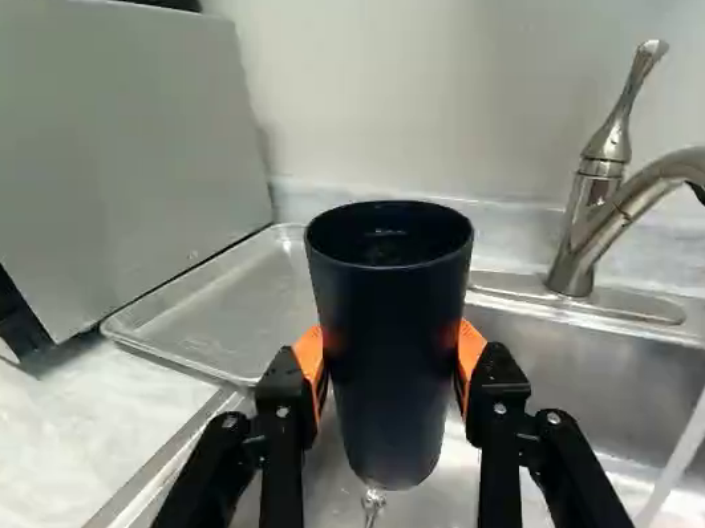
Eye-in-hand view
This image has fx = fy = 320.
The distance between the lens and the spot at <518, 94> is 400 mm.
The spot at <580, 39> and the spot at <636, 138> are 138 mm apart.
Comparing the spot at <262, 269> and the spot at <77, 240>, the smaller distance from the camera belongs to the spot at <77, 240>.
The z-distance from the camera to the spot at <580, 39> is 350 mm.
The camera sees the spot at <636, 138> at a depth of 360 mm.
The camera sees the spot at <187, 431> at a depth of 268 mm.
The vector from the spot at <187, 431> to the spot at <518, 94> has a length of 518 mm.
